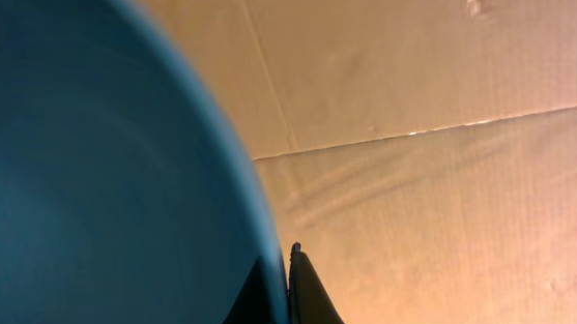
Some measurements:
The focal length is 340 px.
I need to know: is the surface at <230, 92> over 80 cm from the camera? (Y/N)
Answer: N
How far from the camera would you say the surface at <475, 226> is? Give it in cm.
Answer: It's 37.0 cm away.
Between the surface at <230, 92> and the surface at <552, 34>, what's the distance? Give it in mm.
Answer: They're about 301 mm apart.
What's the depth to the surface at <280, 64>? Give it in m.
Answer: It's 0.353 m away.
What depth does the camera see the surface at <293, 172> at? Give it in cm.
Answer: Around 40.5 cm.
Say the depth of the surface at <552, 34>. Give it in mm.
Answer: The camera is 281 mm from the surface at <552, 34>.
